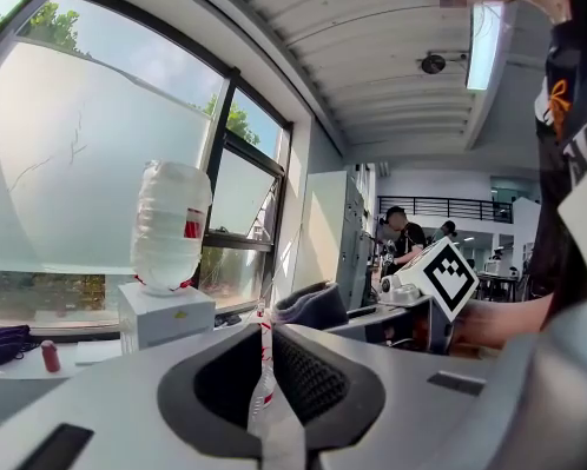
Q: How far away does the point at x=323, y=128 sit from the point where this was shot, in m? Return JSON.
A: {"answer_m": 2.158}
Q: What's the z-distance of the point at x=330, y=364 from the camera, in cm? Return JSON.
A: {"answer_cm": 6.2}
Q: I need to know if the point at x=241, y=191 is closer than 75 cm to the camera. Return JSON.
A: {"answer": false}
